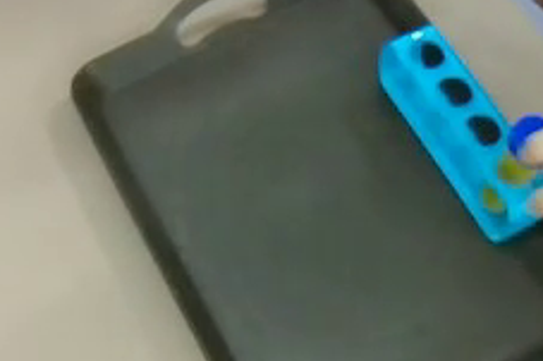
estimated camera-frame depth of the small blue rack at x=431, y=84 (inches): 24.9
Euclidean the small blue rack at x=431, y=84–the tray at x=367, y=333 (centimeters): 18.9
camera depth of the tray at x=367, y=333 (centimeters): 61.8
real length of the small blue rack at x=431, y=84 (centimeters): 17.3
